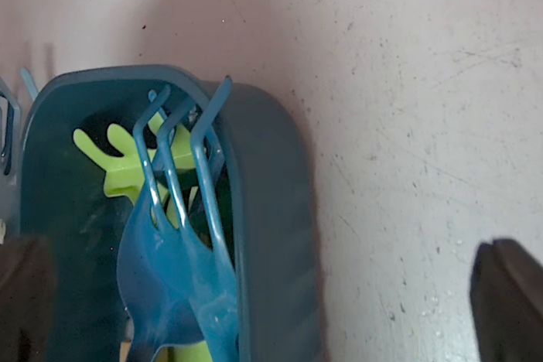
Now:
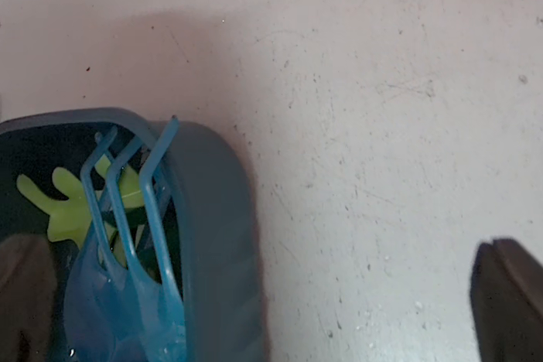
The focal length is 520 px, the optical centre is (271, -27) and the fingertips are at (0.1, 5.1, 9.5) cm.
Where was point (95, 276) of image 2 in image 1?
[148, 235]
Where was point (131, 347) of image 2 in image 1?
[182, 310]
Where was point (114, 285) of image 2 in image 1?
[166, 245]
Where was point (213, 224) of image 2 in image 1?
[267, 192]
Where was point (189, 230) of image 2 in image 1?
[241, 196]
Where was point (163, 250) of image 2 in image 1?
[215, 215]
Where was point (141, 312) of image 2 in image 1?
[192, 276]
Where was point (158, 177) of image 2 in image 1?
[211, 140]
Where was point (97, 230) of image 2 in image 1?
[149, 189]
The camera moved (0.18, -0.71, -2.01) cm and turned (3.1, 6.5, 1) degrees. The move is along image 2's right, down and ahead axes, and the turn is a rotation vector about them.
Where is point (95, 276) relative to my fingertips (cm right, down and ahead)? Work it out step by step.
Match in image 1: (148, 235)
Lens distortion: small
Without the rotation = (148, 235) rotated by (-3.1, -6.5, -1) degrees = (84, 284)
Disparity in x = 84 - 95 = -11 px
Pixels from centre = 84 - 271 = -187 px
Depth = (focal length · move right - pixels from centre · move ahead) / disparity = (520 · 0.18 - (-187) · (-2.01)) / (-11) = (93.6 - 375.87) / (-11) = -282.27 / (-11) = 25.7 cm
Right of the camera ≈ -8.6 cm
Down from the camera ≈ 14.0 cm
From the fingertips = (right, down, depth) - fingertips = (-8.6, 14.0, 25.7) - (0.1, 5.1, 9.5) = (-8.7, 8.9, 16.2) cm
Between the fingers? no
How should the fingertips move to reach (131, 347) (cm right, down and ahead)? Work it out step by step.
Match in image 1: (182, 310)
Lens distortion: small, but non-square pixels can throw off triangulation
Estimated depth ≈ 23.4 cm
Right of the camera ≈ -6.3 cm
Down from the camera ≈ 15.7 cm
From the fingertips = (right, down, depth) - fingertips = (-6.3, 15.7, 23.4) - (0.1, 5.1, 9.5) = (-6.4, 10.6, 13.9) cm
Between the fingers? no
